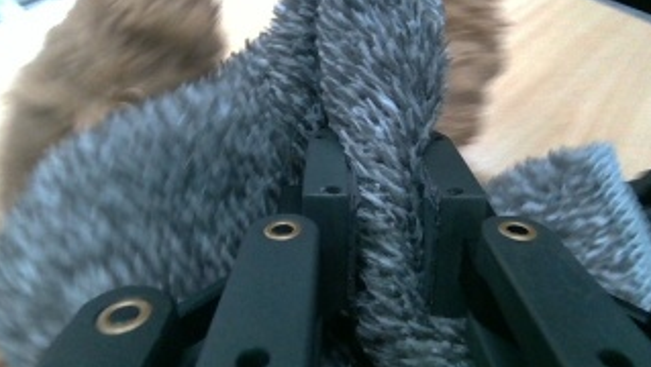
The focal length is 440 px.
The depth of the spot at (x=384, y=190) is 8.9 centimeters.
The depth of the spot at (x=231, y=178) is 10.4 centimeters.
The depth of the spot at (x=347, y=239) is 8.3 centimeters.
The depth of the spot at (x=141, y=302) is 6.4 centimeters.
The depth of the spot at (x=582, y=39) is 30.7 centimeters.
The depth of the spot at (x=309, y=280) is 6.4 centimeters.
